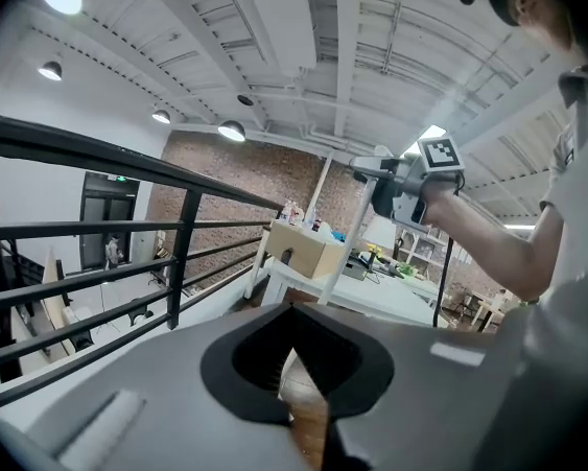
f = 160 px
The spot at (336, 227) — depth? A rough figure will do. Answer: 3.5 metres
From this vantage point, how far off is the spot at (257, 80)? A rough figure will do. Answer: 2.1 metres
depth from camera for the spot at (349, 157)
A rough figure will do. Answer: 3.3 metres
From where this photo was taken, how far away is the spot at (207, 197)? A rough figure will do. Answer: 4.0 metres
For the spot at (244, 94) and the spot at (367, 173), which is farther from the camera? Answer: the spot at (244, 94)
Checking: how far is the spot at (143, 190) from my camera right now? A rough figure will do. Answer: 4.0 metres
